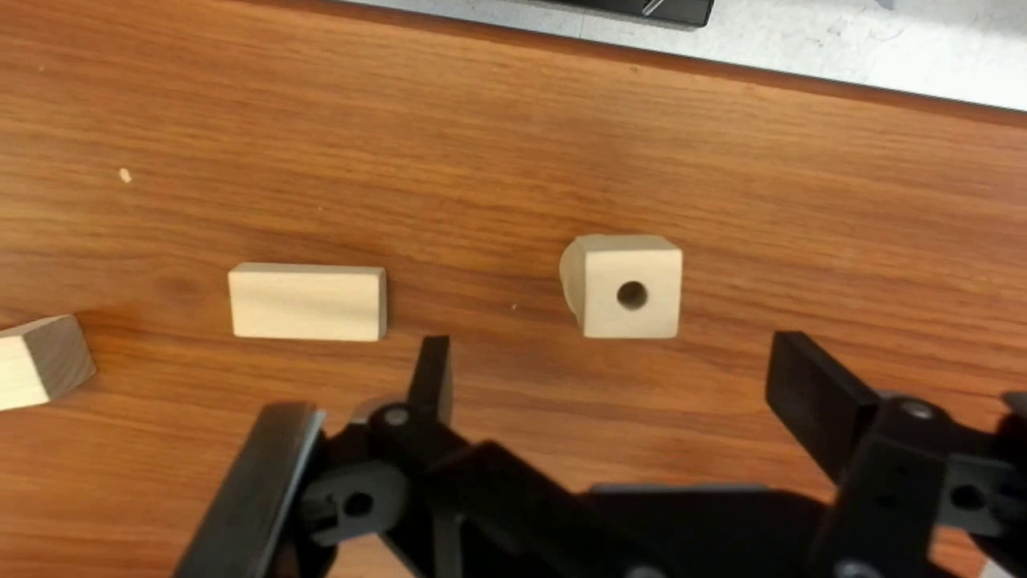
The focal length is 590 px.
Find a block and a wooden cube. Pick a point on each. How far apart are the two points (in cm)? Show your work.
Block: pixel (298, 302), depth ~ 23.6 cm
Wooden cube: pixel (44, 352), depth ~ 24.2 cm
Offset across the image ~ 10.8 cm
Depth offset = 24.2 - 23.6 = 0.6 cm
Straight-line distance = sqrt(offset across the image**2 + depth offset**2) = sqrt(10.8**2 + 0.6**2) = 10.8 cm
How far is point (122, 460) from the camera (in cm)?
27.9
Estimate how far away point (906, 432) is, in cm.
11.1
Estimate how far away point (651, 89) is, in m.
0.23
